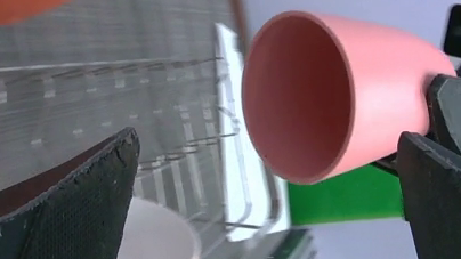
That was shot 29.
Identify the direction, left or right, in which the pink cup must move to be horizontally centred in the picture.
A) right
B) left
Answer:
B
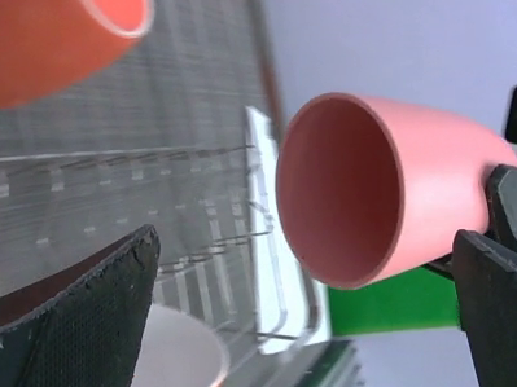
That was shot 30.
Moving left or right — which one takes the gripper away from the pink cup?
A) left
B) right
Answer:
A
